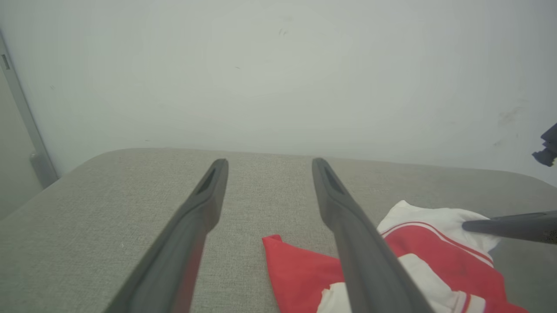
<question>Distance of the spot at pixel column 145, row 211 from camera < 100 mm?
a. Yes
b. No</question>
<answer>b.</answer>
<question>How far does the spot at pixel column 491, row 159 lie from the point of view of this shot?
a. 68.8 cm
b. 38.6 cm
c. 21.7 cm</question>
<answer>a.</answer>
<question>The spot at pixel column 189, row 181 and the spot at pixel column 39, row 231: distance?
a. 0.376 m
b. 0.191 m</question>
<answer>b.</answer>
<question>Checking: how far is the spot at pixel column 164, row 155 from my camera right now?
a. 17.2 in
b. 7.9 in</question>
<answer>a.</answer>
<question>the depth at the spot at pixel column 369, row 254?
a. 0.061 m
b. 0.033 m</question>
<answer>a.</answer>
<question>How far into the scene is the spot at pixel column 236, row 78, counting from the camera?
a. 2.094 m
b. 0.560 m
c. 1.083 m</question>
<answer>b.</answer>
